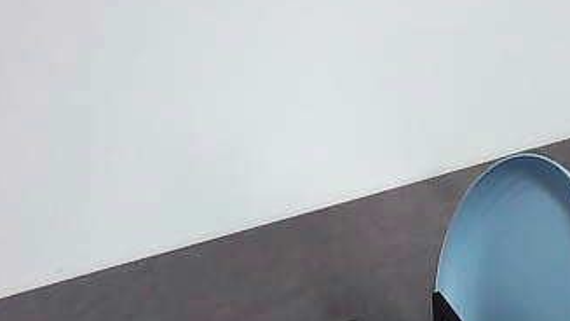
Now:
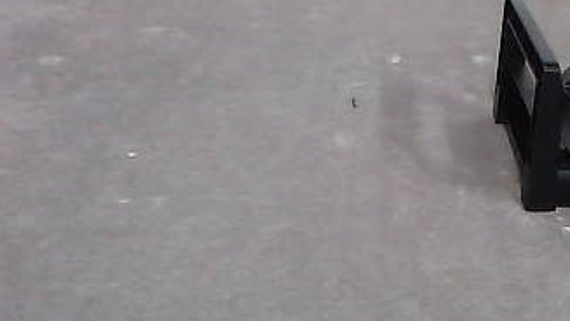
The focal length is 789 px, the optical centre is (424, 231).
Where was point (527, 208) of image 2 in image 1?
out of view
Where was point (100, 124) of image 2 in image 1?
out of view
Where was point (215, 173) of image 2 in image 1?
out of view
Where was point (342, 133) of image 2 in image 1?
out of view
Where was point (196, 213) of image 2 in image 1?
out of view
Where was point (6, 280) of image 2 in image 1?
out of view
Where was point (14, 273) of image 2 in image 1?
out of view
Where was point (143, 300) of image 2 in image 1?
out of view
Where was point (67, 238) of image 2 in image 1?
out of view
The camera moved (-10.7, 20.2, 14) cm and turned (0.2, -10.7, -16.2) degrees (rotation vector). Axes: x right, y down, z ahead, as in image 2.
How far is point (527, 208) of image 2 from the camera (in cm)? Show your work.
Match in image 1: out of view, so can't triangulate
Depth by eye ≈ 40.7 cm
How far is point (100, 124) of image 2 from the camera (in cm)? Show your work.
Match in image 1: out of view, so can't triangulate
Depth by eye ≈ 46.6 cm
